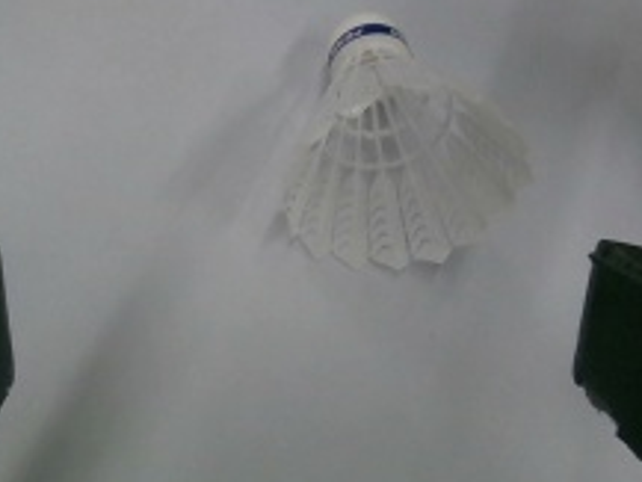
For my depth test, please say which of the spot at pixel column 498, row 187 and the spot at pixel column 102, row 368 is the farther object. spot at pixel column 498, row 187
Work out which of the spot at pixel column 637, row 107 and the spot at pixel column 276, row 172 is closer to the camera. spot at pixel column 276, row 172
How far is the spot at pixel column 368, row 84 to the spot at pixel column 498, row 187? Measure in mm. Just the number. 45
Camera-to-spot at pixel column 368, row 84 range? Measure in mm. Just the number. 174
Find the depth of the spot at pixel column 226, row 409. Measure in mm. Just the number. 161
